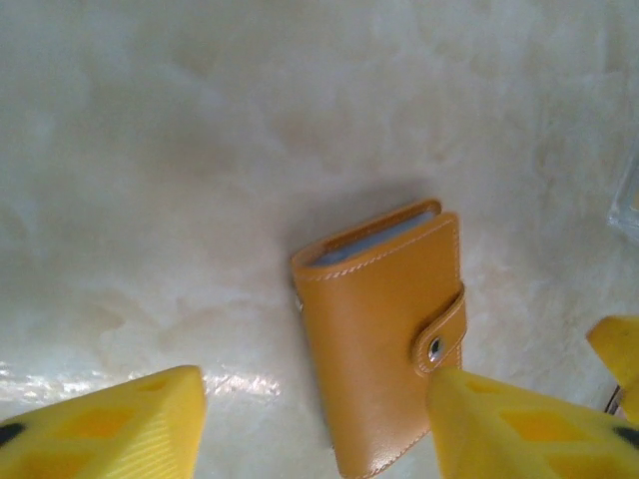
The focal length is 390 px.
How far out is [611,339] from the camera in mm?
177

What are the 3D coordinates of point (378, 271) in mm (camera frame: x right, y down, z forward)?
(23, 10, 139)

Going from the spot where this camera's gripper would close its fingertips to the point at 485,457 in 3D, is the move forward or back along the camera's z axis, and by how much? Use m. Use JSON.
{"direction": "back", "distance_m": 0.029}

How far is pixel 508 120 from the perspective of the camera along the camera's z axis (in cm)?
19.6

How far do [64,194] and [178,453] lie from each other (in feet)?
0.24

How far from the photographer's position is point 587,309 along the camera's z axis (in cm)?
30.1

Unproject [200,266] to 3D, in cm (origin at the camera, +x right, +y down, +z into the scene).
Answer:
(-3.7, 0.8, 12.9)

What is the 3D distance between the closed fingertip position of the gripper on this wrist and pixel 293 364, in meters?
0.07

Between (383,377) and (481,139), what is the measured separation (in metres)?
0.12

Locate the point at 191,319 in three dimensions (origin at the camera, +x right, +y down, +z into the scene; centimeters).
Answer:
(-4.1, 2.6, 13.1)

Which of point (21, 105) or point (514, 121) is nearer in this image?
point (21, 105)

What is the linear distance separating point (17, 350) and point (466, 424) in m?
0.12

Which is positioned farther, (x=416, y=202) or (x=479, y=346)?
(x=479, y=346)

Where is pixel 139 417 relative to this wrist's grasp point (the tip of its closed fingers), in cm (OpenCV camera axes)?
(-3.0, -0.4, -2.7)

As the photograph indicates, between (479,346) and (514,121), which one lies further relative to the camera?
(479,346)

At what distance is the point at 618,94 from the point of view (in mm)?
249

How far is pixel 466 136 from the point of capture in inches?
7.18

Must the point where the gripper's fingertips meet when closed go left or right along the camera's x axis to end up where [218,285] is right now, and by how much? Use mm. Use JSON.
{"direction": "left", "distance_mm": 33}

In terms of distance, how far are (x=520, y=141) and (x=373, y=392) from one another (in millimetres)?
150

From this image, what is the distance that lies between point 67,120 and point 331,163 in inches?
3.32

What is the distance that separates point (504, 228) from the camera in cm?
21.6

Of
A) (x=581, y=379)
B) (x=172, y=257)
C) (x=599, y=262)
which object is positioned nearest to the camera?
(x=172, y=257)

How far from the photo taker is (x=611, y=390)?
37.1cm

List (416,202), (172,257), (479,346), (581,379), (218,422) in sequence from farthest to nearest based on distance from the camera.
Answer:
(581,379), (479,346), (416,202), (218,422), (172,257)

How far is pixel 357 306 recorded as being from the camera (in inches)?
5.44

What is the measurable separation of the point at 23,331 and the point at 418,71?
0.16 metres

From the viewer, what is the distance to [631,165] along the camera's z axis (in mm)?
278
